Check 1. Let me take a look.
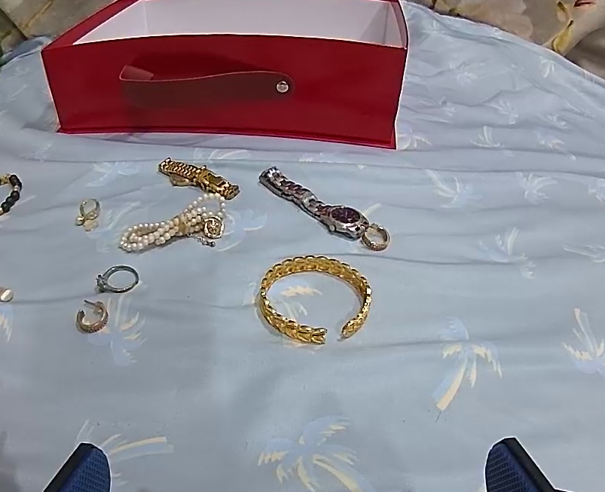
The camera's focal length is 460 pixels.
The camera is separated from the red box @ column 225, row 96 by 14.6 in.
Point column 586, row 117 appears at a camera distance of 20.7 in.
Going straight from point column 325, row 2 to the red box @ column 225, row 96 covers 9.8 in.
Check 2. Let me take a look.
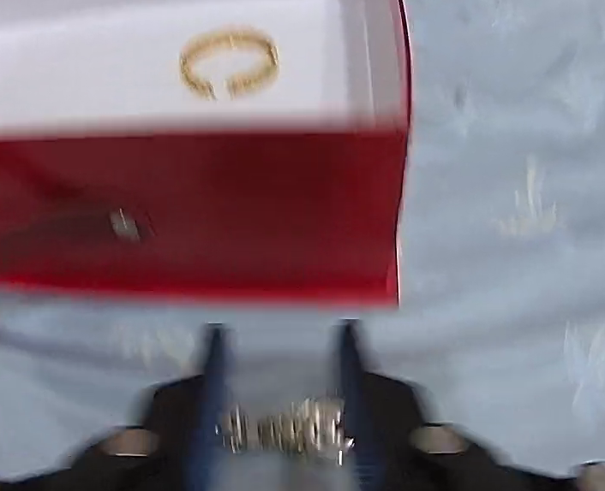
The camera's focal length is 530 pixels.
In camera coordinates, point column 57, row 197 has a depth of 6.7 in.
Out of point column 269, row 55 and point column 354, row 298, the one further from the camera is point column 269, row 55.
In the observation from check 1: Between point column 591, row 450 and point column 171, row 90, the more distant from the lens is point column 171, row 90.
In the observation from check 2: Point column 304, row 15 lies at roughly 13.1 in from the camera.
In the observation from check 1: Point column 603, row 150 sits 18.0 in from the camera.
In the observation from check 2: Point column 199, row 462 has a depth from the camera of 3.1 in.
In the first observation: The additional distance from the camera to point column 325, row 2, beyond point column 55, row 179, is 7.1 in.
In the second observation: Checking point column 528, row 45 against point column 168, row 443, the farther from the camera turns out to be point column 528, row 45.
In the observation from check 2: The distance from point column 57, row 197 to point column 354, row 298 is 4.7 in.
